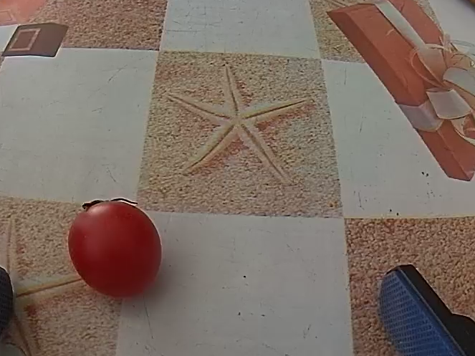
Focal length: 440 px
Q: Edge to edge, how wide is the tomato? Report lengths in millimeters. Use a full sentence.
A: A gripper closing on the tomato needs an opening of about 23 mm.
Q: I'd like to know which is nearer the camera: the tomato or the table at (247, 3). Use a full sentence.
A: Comparing how far the tomato and the table are from the camera, the nearer is the tomato.
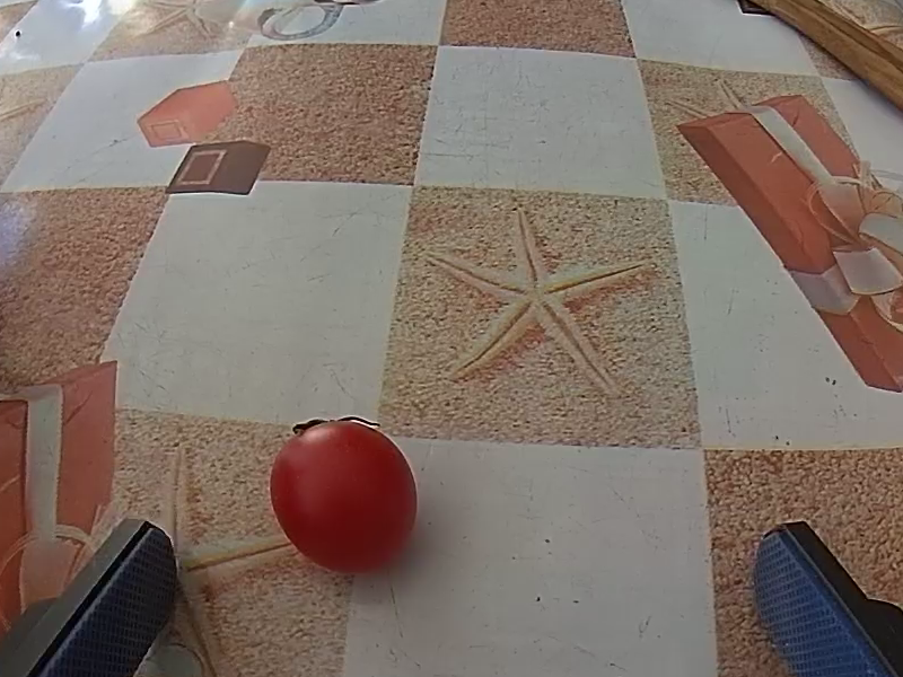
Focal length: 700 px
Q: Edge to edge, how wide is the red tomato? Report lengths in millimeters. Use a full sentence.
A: A gripper closing on the red tomato needs an opening of about 23 mm.
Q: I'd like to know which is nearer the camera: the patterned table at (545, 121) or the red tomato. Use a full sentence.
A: Comparing how far the patterned table and the red tomato are from the camera, the nearer is the red tomato.
